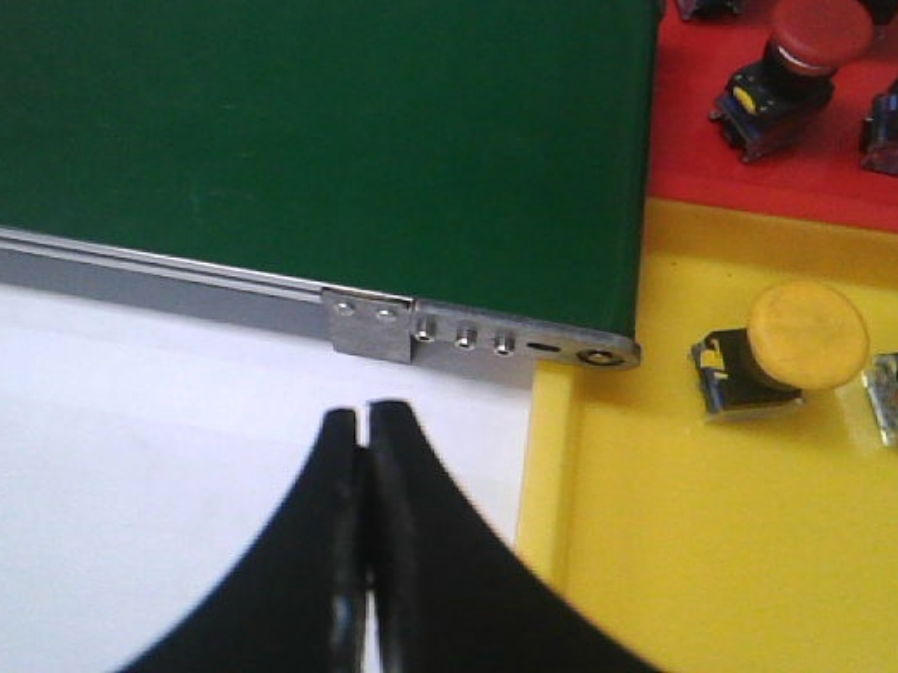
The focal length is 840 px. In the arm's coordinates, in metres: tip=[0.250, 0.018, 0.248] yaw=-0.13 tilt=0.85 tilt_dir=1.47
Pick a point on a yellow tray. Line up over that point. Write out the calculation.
Yellow tray: pixel (740, 545)
Spot straight below the gripper: (399, 615)
Error right in the picture ≈ 0.131 m
Error up in the picture ≈ 0.023 m
Picture right, in the arm's axes = (cos(yaw), sin(yaw)) = (cos(-0.13), sin(-0.13)) = (0.992, -0.130)
Picture up, in the arm's axes = (-sin(yaw), cos(yaw)) = (0.130, 0.992)
Move = error right × picture right + error up × picture up = 0.131 × (0.992, -0.130) + 0.023 × (0.130, 0.992) = (0.133, 0.006) m
Goal = tip + move = (0.250, 0.018) + (0.133, 0.006) = (0.383, 0.024) m
Distance to move = √(0.133² + 0.006²) = 0.133 m
Already lined up (within 0.02 m)? 0.133 ≥ 0.02, so no
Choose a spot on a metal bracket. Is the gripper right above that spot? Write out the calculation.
Metal bracket: pixel (368, 321)
Spot straight below the gripper: (399, 615)
Error right in the picture ≈ -0.008 m
Error up in the picture ≈ 0.098 m
Picture right, in the arm's axes = (cos(yaw), sin(yaw)) = (cos(-0.13), sin(-0.13)) = (0.992, -0.130)
Picture up, in the arm's axes = (-sin(yaw), cos(yaw)) = (0.130, 0.992)
Move = error right × picture right + error up × picture up = -0.008 × (0.992, -0.130) + 0.098 × (0.130, 0.992) = (0.005, 0.098) m
Goal = tip + move = (0.250, 0.018) + (0.005, 0.098) = (0.255, 0.116) m
Distance to move = √(0.005² + 0.098²) = 0.098 m
Lined up (within 0.02 m)? 0.098 ≥ 0.02, so no
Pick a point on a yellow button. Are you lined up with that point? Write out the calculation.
Yellow button: pixel (806, 333)
Spot straight below the gripper: (399, 615)
Error right in the picture ≈ 0.138 m
Error up in the picture ≈ 0.078 m
Picture right, in the arm's axes = (cos(yaw), sin(yaw)) = (cos(-0.13), sin(-0.13)) = (0.992, -0.130)
Picture up, in the arm's axes = (-sin(yaw), cos(yaw)) = (0.130, 0.992)
Move = error right × picture right + error up × picture up = 0.138 × (0.992, -0.130) + 0.078 × (0.130, 0.992) = (0.147, 0.059) m
Goal = tip + move = (0.250, 0.018) + (0.147, 0.059) = (0.397, 0.077) m
Distance to move = √(0.147² + 0.059²) = 0.158 m
Lined up (within 0.02 m)? 0.158 ≥ 0.02, so no
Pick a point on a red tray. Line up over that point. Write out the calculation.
Red tray: pixel (814, 182)
Spot straight below the gripper: (399, 615)
Error right in the picture ≈ 0.194 m
Error up in the picture ≈ 0.177 m
Picture right, in the arm's axes = (cos(yaw), sin(yaw)) = (cos(-0.13), sin(-0.13)) = (0.992, -0.130)
Picture up, in the arm's axes = (-sin(yaw), cos(yaw)) = (0.130, 0.992)
Move = error right × picture right + error up × picture up = 0.194 × (0.992, -0.130) + 0.177 × (0.130, 0.992) = (0.215, 0.150) m
Goal = tip + move = (0.250, 0.018) + (0.215, 0.150) = (0.465, 0.168) m
Distance to move = √(0.215² + 0.150²) = 0.262 m
Already lined up (within 0.02 m)? 0.262 ≥ 0.02, so no
